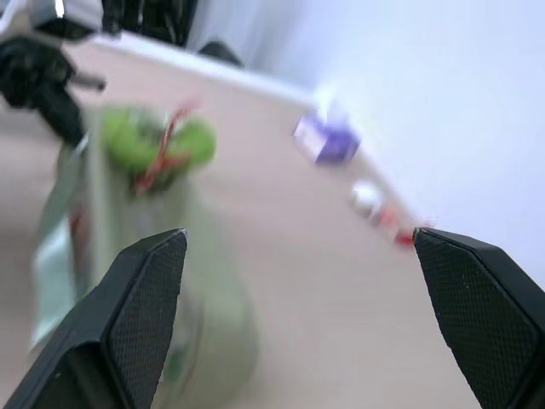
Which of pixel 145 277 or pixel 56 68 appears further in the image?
pixel 56 68

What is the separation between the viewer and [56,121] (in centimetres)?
27.4

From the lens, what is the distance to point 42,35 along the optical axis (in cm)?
26.2

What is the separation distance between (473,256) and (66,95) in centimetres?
31.8

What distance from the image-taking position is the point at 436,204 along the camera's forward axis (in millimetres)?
697

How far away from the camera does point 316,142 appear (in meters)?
0.733

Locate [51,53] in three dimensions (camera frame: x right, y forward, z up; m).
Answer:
(-0.176, 0.270, 0.121)

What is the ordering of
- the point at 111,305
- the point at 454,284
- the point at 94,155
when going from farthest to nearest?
the point at 94,155
the point at 454,284
the point at 111,305

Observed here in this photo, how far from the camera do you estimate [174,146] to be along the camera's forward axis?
0.913 ft

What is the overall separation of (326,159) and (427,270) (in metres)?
0.658

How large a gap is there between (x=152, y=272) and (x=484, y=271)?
0.235ft

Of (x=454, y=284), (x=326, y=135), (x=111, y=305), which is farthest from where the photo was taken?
(x=326, y=135)

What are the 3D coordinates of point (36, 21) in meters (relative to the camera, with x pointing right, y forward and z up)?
(-0.178, 0.255, 0.139)

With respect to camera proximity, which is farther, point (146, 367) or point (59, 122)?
point (59, 122)

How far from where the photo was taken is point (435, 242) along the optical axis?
0.091 metres

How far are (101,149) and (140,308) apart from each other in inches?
8.74

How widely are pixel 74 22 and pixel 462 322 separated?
315mm

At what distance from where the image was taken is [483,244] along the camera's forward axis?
7.9 centimetres

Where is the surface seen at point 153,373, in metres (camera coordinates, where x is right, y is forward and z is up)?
(-0.026, 0.074, -0.038)

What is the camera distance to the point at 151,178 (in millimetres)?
280

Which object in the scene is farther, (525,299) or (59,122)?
(59,122)

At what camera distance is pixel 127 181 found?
0.273m

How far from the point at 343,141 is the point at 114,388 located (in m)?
0.719
